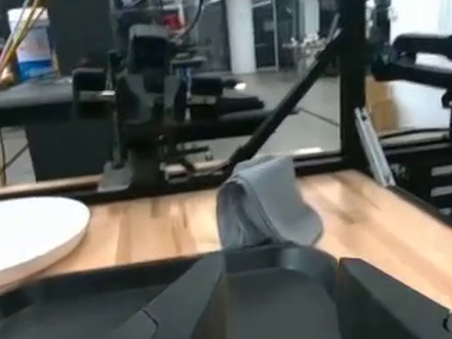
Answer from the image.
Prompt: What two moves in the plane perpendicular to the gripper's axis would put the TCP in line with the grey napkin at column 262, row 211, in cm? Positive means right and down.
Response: [1.4, 14.9]

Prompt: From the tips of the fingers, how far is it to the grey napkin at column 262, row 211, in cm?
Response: 43.3

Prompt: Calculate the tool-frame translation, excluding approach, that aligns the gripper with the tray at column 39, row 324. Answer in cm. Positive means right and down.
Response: [-20.1, 20.4]

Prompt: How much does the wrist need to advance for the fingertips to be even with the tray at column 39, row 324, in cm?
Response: 25.9

